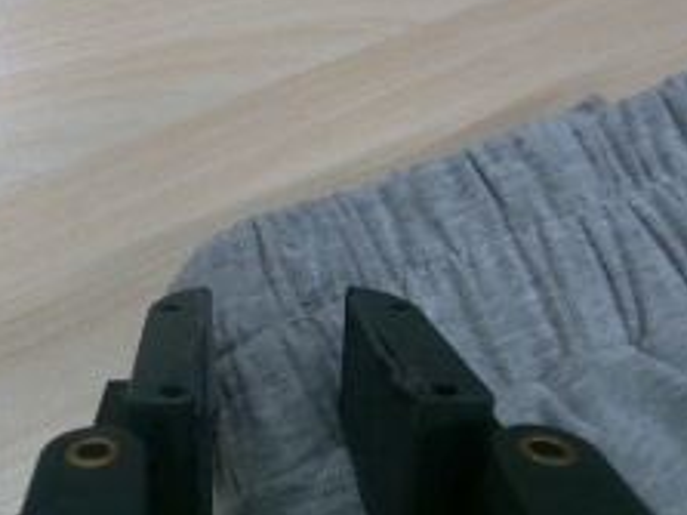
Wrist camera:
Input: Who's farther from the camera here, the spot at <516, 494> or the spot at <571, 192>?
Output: The spot at <571, 192>.
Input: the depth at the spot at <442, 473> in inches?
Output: 3.0 inches.
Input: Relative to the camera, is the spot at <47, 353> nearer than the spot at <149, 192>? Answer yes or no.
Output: Yes.
